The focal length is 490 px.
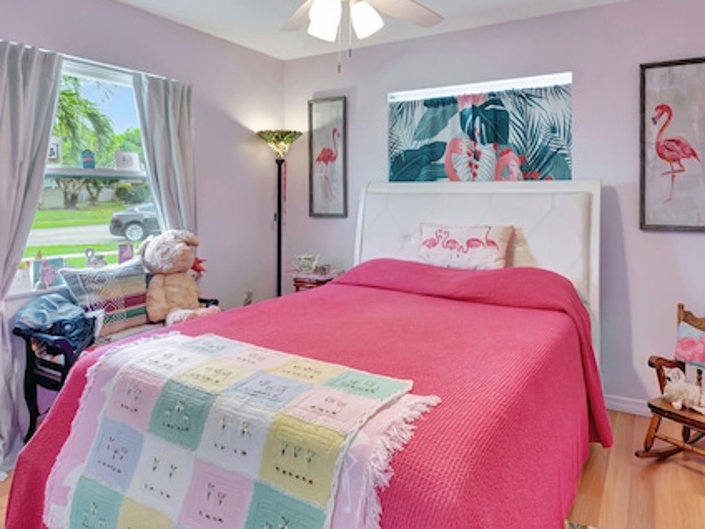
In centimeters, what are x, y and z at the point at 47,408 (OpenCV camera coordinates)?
(-156, 73, 267)

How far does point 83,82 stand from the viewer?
9.92 ft

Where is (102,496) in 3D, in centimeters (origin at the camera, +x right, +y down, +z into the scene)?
(-74, 68, 156)

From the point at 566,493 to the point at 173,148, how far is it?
9.71 feet

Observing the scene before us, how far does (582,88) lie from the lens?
2909mm

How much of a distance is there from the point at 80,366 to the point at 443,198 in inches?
91.4

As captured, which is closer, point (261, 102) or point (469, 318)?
point (469, 318)

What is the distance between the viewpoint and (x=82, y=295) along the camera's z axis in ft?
9.14

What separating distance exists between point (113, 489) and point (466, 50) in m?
3.15

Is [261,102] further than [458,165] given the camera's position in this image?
Yes

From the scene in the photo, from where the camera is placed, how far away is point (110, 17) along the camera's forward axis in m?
2.91

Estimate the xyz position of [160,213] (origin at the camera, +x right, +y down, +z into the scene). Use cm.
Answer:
(-128, -35, 333)

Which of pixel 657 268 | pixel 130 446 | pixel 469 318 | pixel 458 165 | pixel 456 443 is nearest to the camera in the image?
pixel 456 443

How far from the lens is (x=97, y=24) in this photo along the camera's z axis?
2851 mm

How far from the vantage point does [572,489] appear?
74.1 inches

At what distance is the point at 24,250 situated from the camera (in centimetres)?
267

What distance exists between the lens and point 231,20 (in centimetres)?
319

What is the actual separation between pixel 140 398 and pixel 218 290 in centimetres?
225

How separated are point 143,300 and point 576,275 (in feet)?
8.38

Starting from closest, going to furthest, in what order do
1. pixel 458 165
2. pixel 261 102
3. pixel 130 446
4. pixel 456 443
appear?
pixel 456 443
pixel 130 446
pixel 458 165
pixel 261 102

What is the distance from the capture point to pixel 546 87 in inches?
121

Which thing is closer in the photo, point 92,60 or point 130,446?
point 130,446

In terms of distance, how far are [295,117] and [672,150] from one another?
9.32 ft
